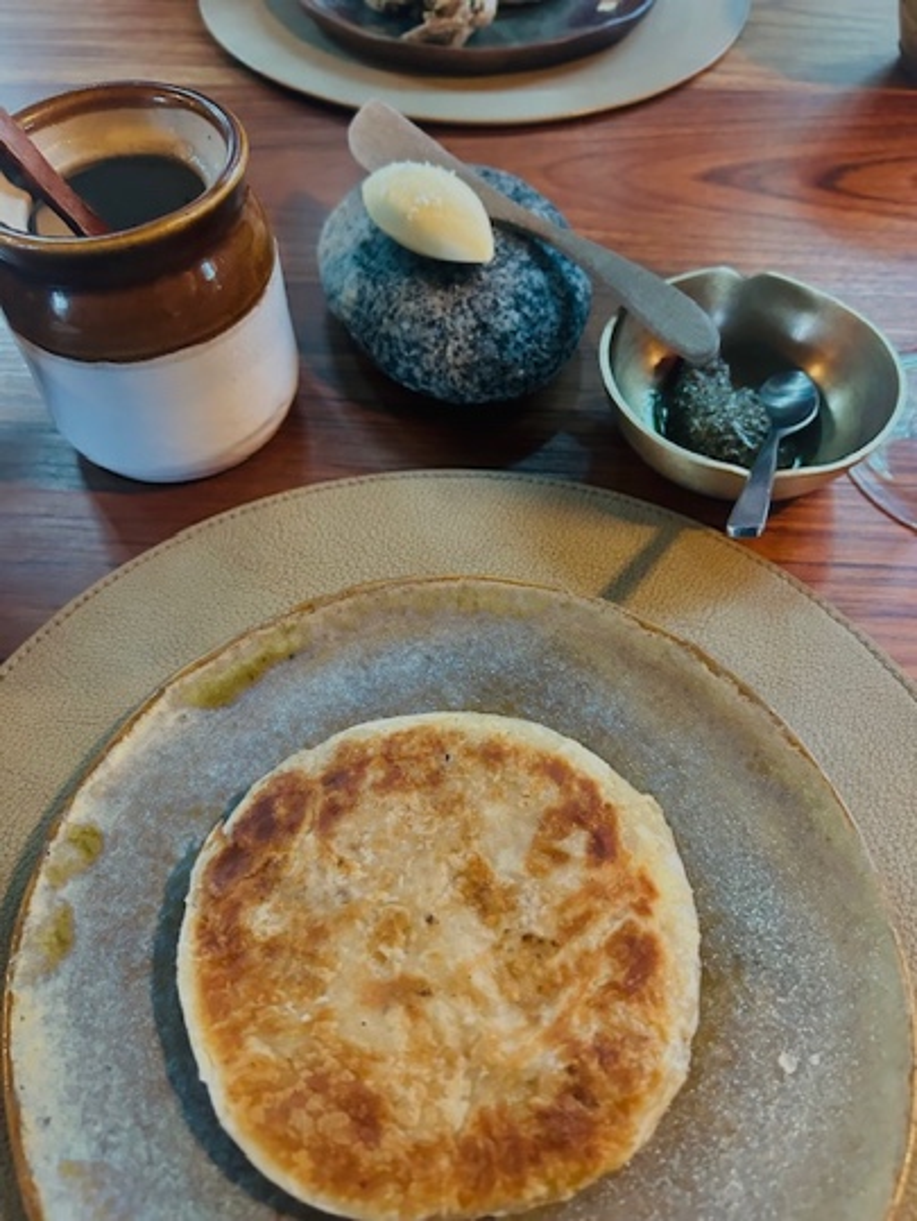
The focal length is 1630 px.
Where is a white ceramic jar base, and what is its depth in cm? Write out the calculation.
Position in the image: (180, 397)
Endpoints: (57, 427), (297, 370)
Size in pixels = sqrt((297 - 57)^2 + (427 - 370)^2) = 247 px
True size: about 8.4 cm
Distance = focal length * true size / size in pixels = 1630 * 8.4 / 247 = 55.4 cm
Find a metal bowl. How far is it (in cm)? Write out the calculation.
Position in the image: (757, 354)
Endpoints: (603, 372), (904, 379)
Size in pixels = sqrt((904 - 603)^2 + (379 - 372)^2) = 301 px
True size: about 10.9 cm
Distance = focal length * true size / size in pixels = 1630 * 10.9 / 301 = 59.0 cm
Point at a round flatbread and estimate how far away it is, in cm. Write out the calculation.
Position in the image: (442, 968)
Endpoints: (193, 1045), (691, 895)
Size in pixels = sqrt((691 - 193)^2 + (1045 - 895)^2) = 520 px
True size: about 14.1 cm
Distance = focal length * true size / size in pixels = 1630 * 14.1 / 520 = 44.2 cm
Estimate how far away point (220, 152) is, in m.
0.53
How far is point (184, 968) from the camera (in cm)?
44.4
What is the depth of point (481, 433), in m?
0.60
